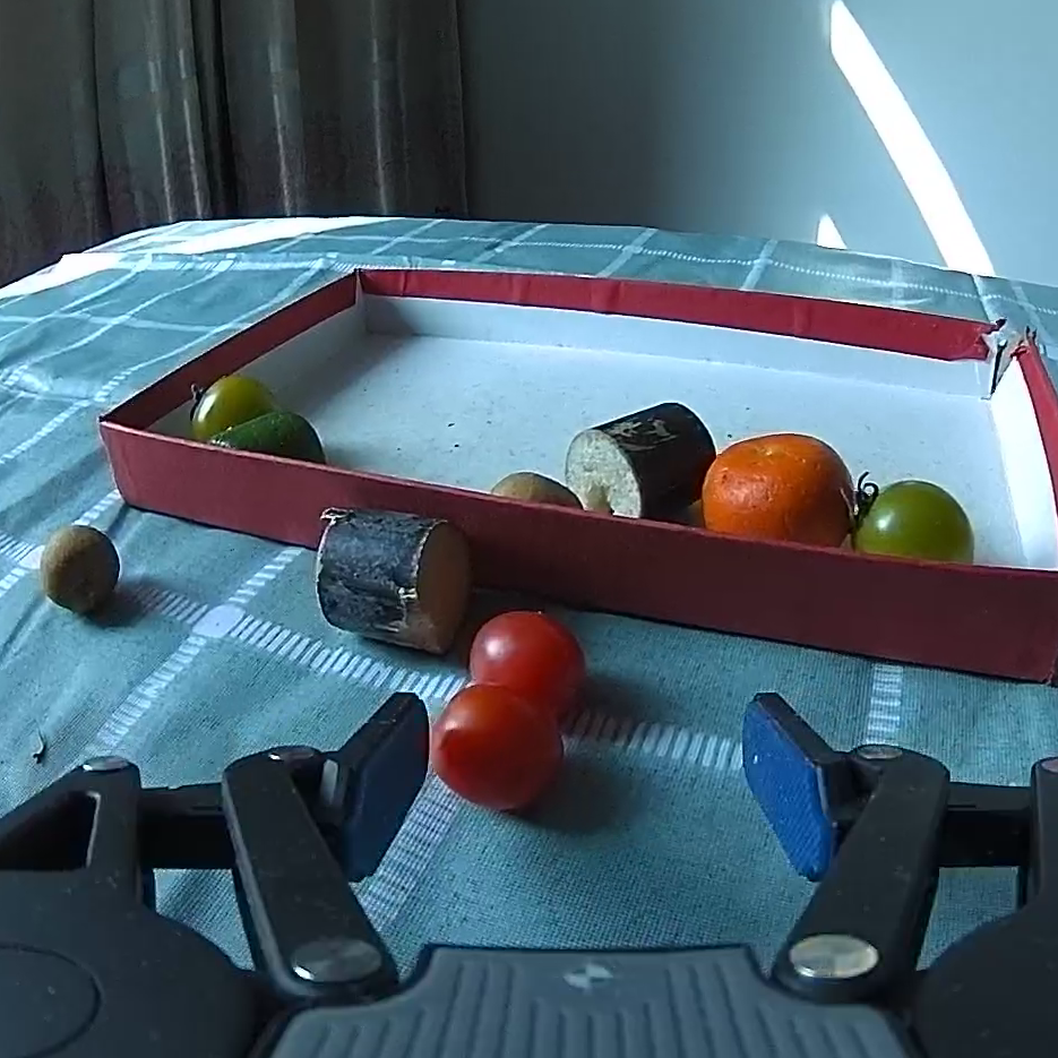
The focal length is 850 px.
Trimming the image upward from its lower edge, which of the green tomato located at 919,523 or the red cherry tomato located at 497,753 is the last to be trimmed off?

the green tomato

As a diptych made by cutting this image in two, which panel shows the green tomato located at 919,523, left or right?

right

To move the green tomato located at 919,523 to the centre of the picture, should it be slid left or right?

left

